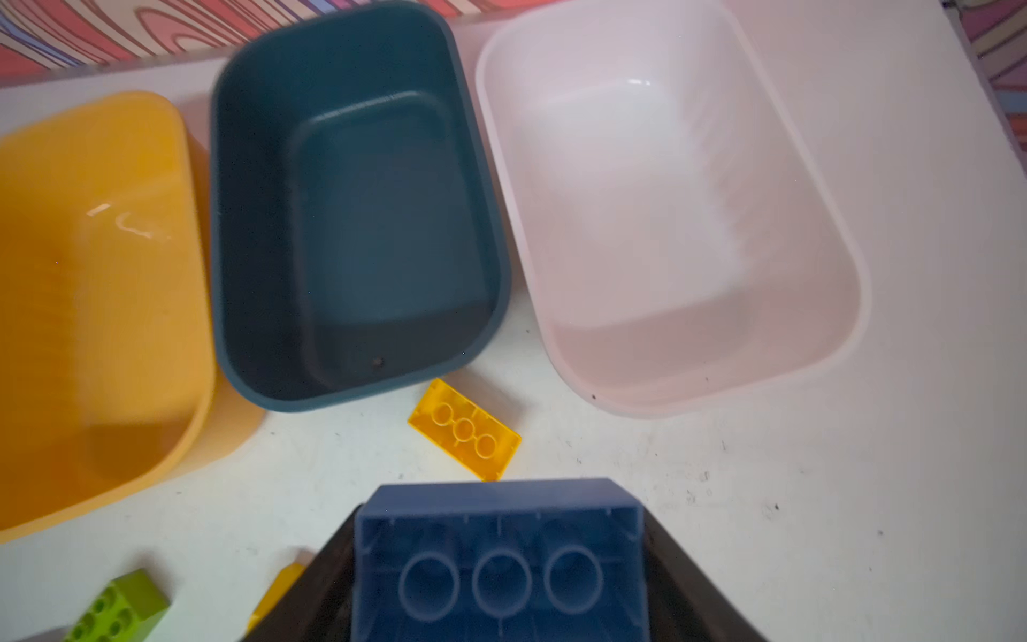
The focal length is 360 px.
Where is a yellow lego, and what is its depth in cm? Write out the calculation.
Pixel: (465, 431)
Opposite edges: (421, 401), (508, 463)
Span in pixels = √((508 - 421)² + (463 - 401)²) = 107 px
True span ≈ 6.3 cm
Depth = focal length × true span / span in pixels = 360 × 6.3 / 107 = 21.2 cm
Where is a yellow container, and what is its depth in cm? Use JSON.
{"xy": [123, 409], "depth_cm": 25.6}
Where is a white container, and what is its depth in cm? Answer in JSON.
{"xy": [697, 282], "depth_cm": 24.4}
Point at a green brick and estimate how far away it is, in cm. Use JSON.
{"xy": [123, 616], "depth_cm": 20.7}
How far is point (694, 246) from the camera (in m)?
0.250
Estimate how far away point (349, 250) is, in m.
0.271
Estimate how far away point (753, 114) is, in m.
0.214
